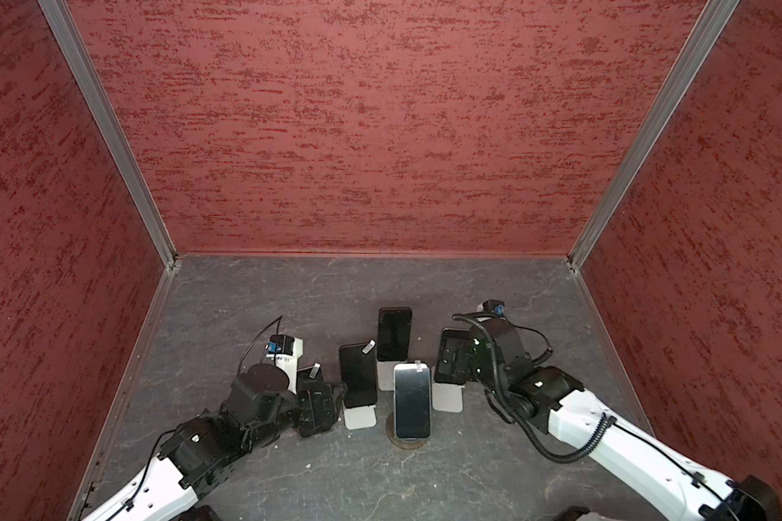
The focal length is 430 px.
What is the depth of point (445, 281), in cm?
118.3
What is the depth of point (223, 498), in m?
0.82
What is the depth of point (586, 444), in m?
0.49
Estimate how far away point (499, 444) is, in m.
0.89
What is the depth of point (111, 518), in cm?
45.8
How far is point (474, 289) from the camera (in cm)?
116.3
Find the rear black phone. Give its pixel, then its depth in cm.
(393, 322), 107.3 cm
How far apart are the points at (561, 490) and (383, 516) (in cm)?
35.7
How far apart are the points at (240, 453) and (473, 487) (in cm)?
50.9
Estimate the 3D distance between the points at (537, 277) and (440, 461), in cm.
61.2
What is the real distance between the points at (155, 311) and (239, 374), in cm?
74.0
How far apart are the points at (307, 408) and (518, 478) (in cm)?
48.7
